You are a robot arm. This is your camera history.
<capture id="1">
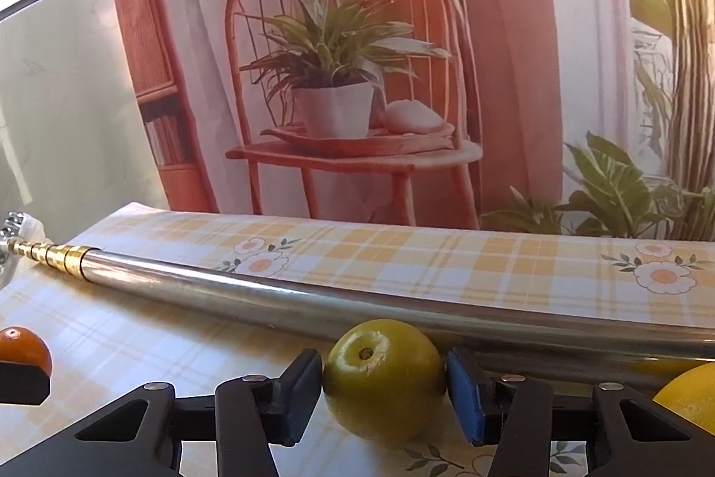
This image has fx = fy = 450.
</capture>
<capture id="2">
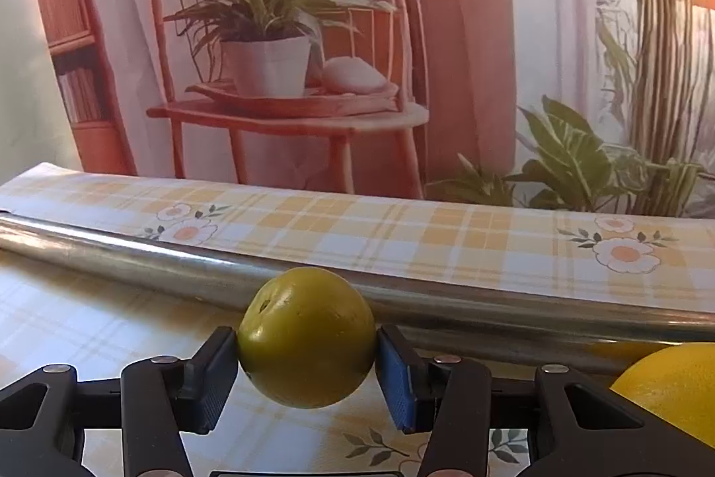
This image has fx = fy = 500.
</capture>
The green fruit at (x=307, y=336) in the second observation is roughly 3.9 cm across.
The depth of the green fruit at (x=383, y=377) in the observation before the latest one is 13.1 cm.
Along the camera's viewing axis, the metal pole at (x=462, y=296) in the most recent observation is 18.2 cm out.
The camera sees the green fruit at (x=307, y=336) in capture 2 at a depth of 12.8 cm.
